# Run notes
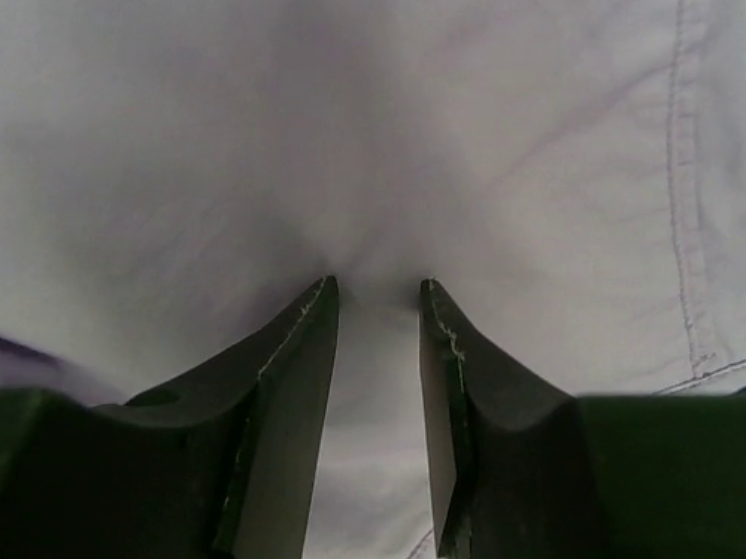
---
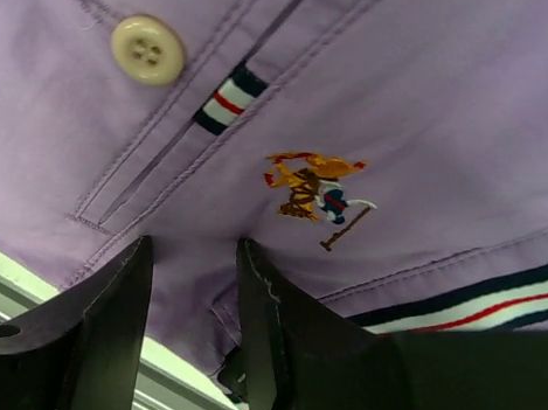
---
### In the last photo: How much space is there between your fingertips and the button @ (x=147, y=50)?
6.9 cm

